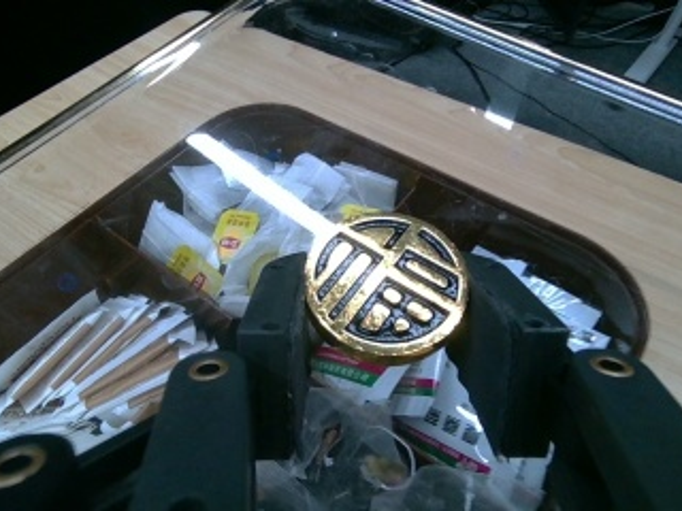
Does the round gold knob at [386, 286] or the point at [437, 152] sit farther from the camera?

The point at [437, 152], I'd say.

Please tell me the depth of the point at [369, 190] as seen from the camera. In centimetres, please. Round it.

Around 27 cm.

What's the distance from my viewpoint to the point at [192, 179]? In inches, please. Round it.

It's about 11 in away.

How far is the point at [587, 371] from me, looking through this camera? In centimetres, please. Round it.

About 7 cm.

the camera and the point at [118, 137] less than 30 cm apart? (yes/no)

no

